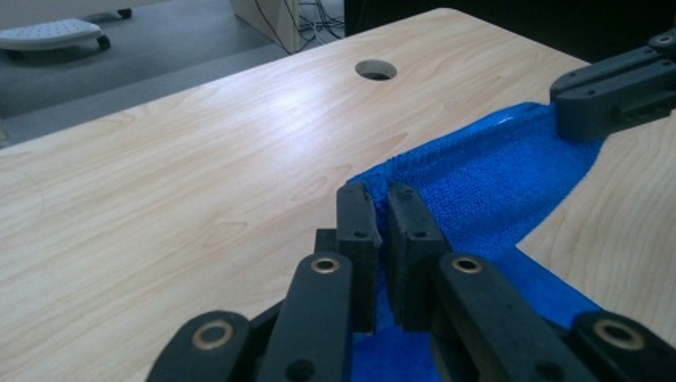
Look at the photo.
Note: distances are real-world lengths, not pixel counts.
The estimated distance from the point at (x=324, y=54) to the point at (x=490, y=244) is 35.5 centimeters.
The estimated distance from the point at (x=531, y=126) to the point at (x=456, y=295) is 11.0 centimeters.
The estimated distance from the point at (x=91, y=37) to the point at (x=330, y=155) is 169.6 centimeters.
